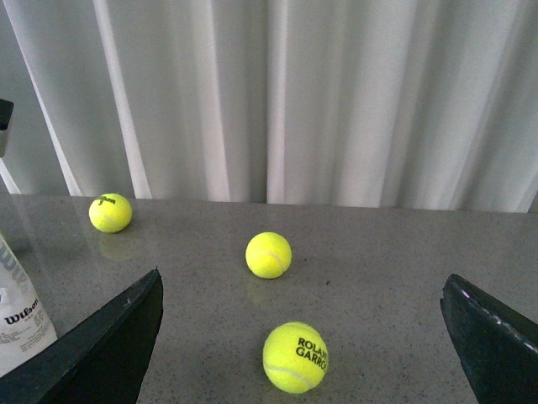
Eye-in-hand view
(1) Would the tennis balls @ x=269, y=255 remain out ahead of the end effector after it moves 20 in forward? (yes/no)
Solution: No
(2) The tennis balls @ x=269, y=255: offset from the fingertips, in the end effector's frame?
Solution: Left by 0.4 in, down by 8.9 in, forward by 11.7 in
